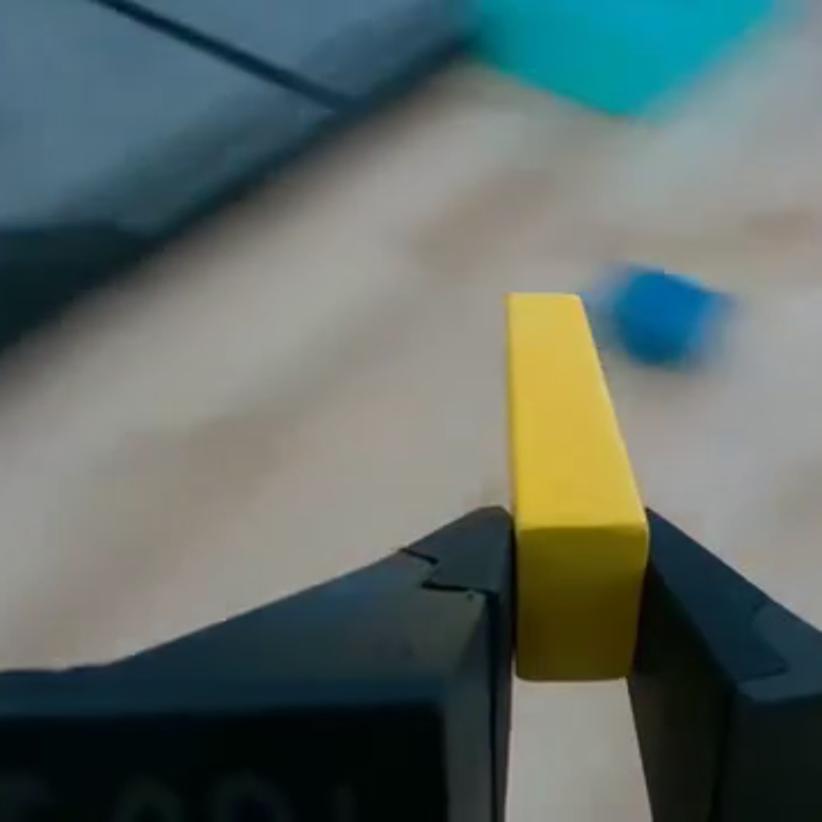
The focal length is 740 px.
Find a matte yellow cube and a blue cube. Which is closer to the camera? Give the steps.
Matte yellow cube: pixel (581, 526), depth ~ 8.3 cm
Blue cube: pixel (667, 316), depth ~ 27.9 cm
Comparison: 8.3 < 27.9
Answer: matte yellow cube
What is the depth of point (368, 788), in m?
0.036
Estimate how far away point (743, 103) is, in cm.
39.7
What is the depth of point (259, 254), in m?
0.347
